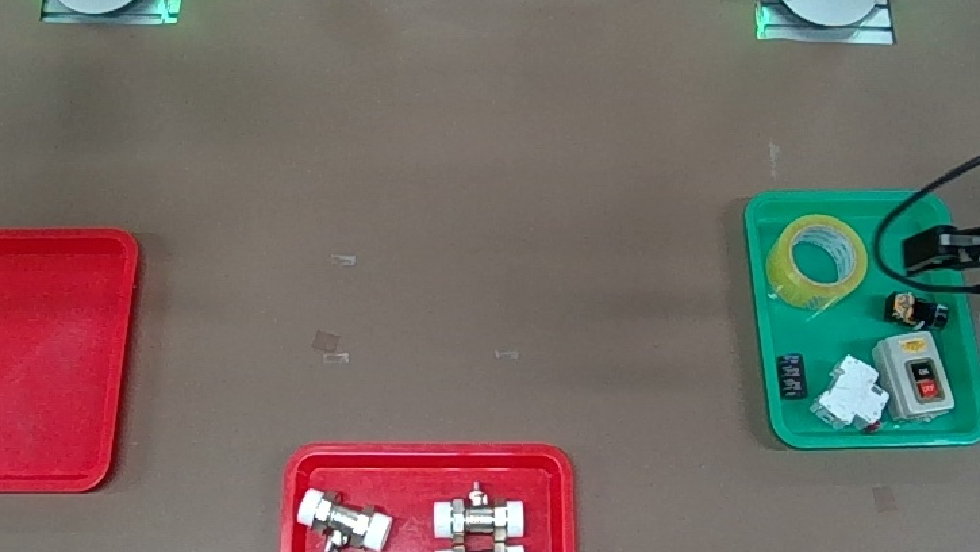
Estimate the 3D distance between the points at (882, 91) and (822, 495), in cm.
57.7
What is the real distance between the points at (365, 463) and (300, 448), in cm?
7.9
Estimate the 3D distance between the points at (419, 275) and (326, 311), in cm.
12.9
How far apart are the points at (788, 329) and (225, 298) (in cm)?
71.7
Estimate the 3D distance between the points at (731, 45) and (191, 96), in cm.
76.4
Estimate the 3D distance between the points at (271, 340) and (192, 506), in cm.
22.2
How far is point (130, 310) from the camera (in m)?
1.113
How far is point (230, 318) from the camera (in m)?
1.121
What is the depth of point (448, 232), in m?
1.160
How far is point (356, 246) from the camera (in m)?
1.155
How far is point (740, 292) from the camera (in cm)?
113.1
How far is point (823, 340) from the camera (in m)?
1.106
